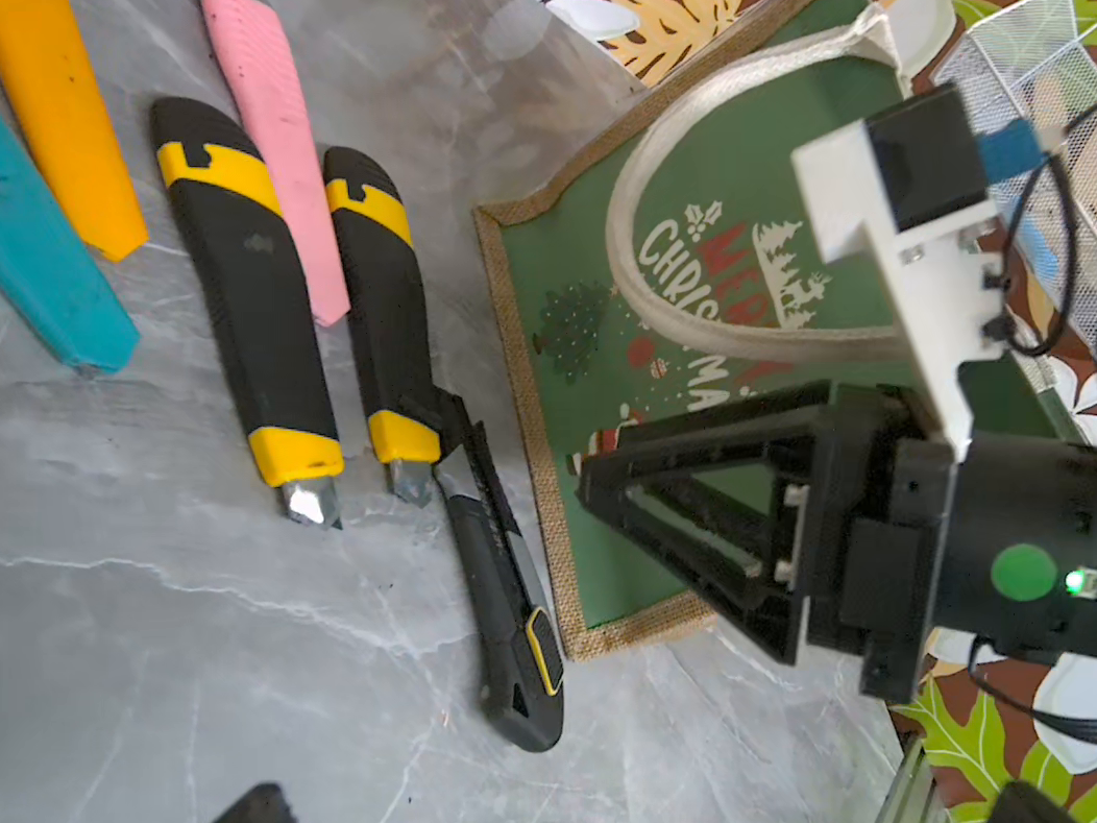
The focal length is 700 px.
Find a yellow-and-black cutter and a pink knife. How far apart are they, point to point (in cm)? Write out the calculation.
Yellow-and-black cutter: at (215, 173), depth: about 25.9 cm
Pink knife: at (249, 43), depth: about 30.0 cm
Gap in the image plane: about 6.7 cm
Depth gap = 30.0 - 25.9 = 4.1 cm
Distance = sqrt(gap in the image plane^2 + depth gap^2) = sqrt(6.7^2 + 4.1^2) = 7.9 cm
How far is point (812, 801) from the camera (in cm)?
50.1
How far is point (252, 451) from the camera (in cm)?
24.8
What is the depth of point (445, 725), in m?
0.277
